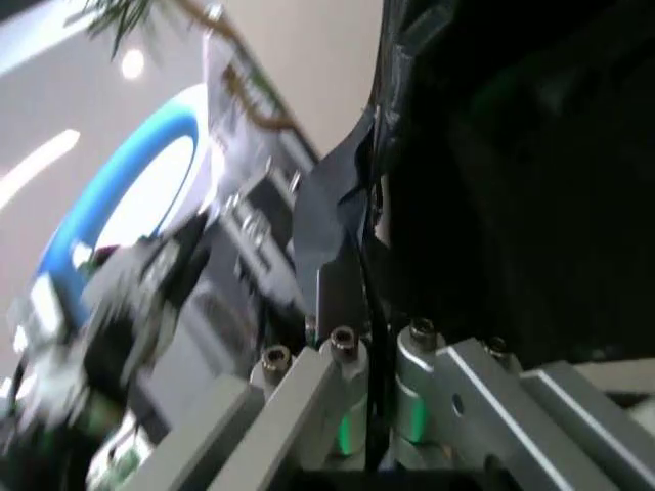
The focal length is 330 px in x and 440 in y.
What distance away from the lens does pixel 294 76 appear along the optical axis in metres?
0.68

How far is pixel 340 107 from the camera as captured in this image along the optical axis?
626 millimetres
